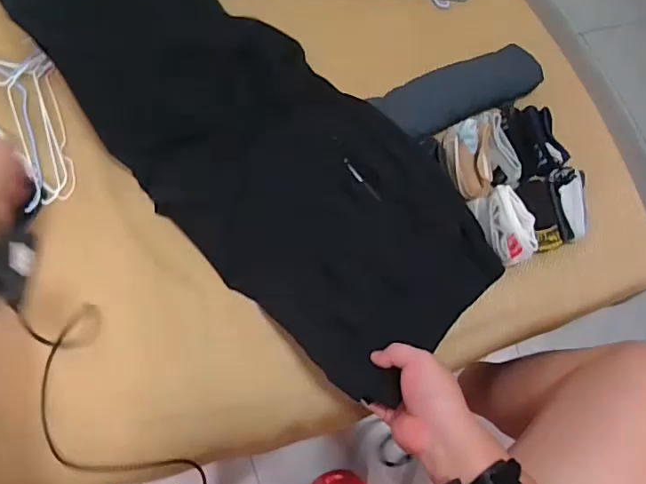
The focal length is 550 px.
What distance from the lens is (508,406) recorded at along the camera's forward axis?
0.675 meters

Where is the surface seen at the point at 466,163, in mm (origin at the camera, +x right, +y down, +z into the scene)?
(182, -101, 662)

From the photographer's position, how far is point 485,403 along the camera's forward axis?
72.2cm

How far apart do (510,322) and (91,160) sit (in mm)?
573

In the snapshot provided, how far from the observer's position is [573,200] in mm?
655

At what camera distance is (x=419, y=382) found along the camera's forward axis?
49.6cm

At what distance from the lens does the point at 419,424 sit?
0.481 meters

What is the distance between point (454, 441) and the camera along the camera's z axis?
0.458 metres

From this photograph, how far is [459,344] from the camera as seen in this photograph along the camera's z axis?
0.625m

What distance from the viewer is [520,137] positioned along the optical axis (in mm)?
667

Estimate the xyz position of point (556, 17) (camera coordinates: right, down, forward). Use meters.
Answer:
(0.400, -0.371, 0.783)

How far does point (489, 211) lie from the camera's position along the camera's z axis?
0.628 meters

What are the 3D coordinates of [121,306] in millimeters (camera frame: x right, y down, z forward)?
(-245, 77, 629)
